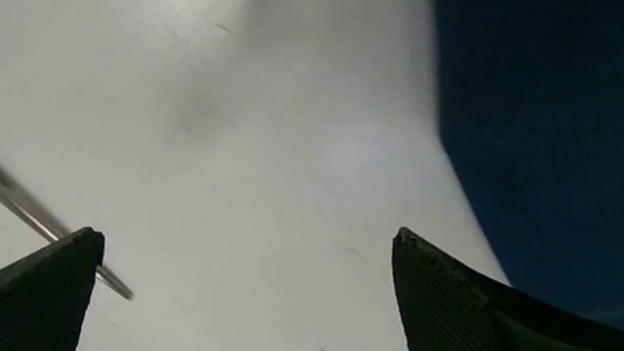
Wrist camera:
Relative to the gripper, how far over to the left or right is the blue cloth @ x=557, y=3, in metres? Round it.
right by 0.10
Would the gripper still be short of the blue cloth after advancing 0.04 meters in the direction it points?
yes
